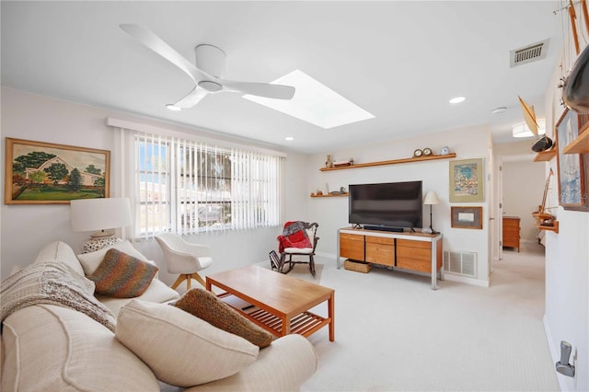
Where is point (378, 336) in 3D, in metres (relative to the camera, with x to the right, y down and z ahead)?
(0.77, 1.29, 2.20)

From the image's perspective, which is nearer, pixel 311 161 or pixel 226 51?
pixel 226 51

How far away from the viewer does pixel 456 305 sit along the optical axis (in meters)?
2.83

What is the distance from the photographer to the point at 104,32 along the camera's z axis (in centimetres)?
158

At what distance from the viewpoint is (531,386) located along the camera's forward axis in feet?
5.24

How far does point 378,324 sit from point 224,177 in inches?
121

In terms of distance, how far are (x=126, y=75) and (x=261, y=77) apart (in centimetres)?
121

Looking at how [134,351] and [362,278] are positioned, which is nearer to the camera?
[134,351]

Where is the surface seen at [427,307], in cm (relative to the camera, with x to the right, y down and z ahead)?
(154, 129, 277)

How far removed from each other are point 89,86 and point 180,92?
0.83 meters

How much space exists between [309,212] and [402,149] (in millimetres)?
2426

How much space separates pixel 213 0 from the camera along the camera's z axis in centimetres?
132

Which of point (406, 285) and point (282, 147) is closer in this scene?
point (406, 285)

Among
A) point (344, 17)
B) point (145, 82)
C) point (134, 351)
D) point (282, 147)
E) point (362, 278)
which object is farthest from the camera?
point (282, 147)

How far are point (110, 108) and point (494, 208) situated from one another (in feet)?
20.9

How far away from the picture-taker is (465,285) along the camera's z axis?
3.46m

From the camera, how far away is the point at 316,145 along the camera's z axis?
4.83m

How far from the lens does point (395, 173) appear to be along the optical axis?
4.30 metres

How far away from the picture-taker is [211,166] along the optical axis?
3.89m

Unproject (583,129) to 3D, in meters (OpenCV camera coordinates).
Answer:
(1.17, -0.27, 0.97)

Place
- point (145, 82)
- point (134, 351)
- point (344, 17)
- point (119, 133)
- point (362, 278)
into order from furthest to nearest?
1. point (362, 278)
2. point (119, 133)
3. point (145, 82)
4. point (344, 17)
5. point (134, 351)

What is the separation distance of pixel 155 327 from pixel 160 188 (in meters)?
3.02

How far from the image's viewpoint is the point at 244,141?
14.2ft
